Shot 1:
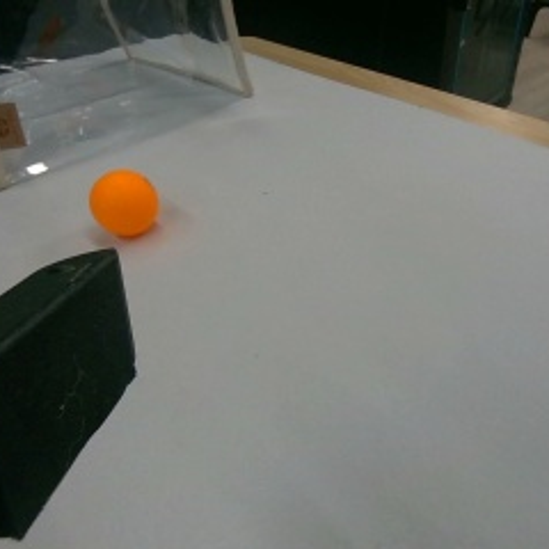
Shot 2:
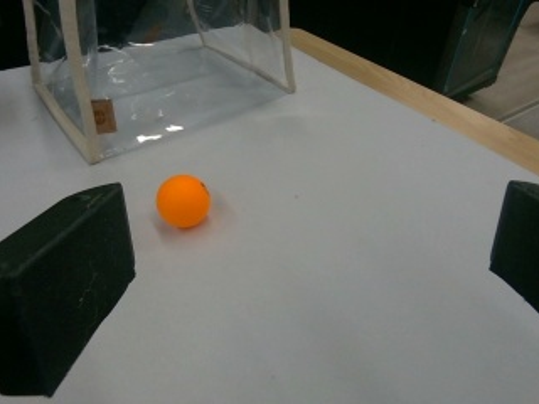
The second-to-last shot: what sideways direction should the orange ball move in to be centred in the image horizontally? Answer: right
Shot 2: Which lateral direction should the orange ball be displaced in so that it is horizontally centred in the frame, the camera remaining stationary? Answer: right
